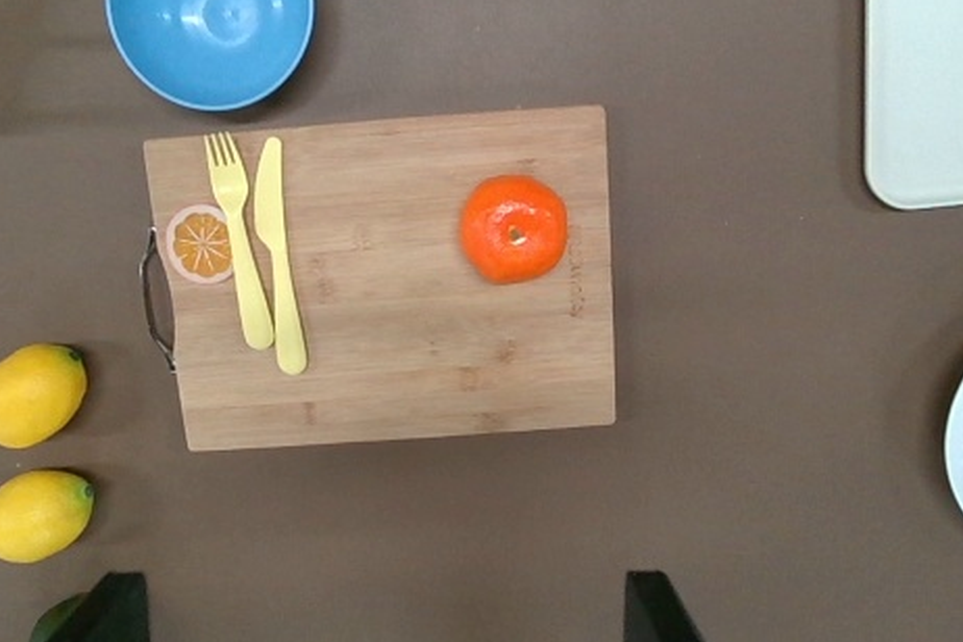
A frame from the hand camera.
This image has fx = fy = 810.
How far off is the cutting board @ (426,349) from whoever took this picture? The cutting board @ (426,349) sits about 607 millimetres away.
From this photo, how wide is the orange @ (513,217)? I'd say 69 millimetres.
